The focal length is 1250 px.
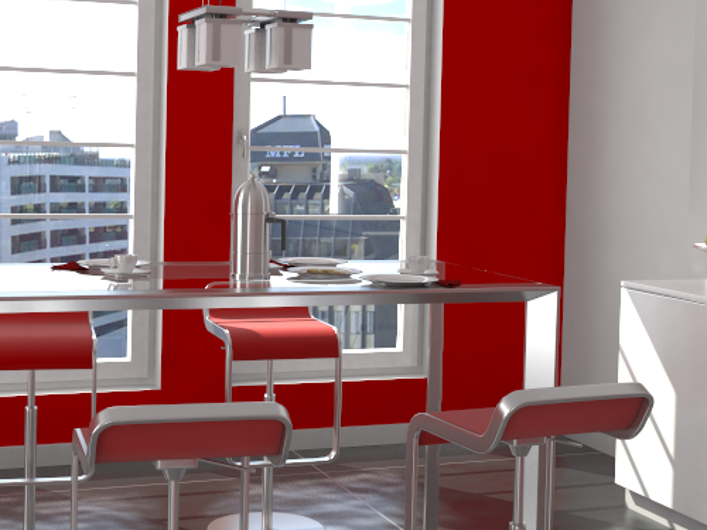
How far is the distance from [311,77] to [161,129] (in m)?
0.75

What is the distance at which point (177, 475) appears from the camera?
8.77 feet

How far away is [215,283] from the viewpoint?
3.29 meters

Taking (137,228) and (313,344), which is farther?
(137,228)

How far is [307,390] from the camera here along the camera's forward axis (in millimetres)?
5698

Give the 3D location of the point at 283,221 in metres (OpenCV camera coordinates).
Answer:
(-0.19, -0.12, 3.46)

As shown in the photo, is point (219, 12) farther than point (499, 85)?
No

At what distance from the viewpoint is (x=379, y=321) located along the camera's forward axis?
593 cm

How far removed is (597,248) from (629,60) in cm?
89

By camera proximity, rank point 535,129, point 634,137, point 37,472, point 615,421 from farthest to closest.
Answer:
point 535,129, point 634,137, point 37,472, point 615,421

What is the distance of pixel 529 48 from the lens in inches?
234

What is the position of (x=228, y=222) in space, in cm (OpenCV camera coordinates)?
(-55, -19, 548)

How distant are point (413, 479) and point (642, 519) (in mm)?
2030

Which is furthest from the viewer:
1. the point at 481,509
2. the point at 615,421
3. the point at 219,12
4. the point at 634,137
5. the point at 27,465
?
the point at 634,137

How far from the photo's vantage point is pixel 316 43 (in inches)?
224

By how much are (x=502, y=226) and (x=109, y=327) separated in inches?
75.0

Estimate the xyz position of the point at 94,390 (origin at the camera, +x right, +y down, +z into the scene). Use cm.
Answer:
(-82, 40, 397)

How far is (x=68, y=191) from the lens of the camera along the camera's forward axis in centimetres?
533

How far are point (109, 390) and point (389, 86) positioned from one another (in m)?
1.89

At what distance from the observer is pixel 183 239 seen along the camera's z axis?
541 cm

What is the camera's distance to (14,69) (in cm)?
519

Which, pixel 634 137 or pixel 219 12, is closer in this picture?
pixel 219 12

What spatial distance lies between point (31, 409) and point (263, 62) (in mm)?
1431
